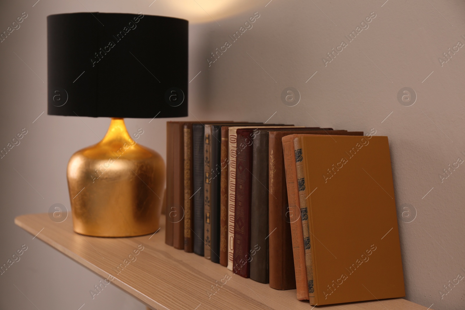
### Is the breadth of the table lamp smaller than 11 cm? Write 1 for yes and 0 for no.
0

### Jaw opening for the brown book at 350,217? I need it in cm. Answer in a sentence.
The real-world width of the brown book at 350,217 is close to 12.0 cm.

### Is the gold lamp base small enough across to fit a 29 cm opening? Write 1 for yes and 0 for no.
1

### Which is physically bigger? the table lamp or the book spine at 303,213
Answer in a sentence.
Comparing the table lamp and the book spine at 303,213, the one that measures more along its longest axis is the table lamp.

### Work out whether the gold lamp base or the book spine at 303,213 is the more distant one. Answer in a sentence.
Of the gold lamp base and the book spine at 303,213, the camera is farther from the gold lamp base.

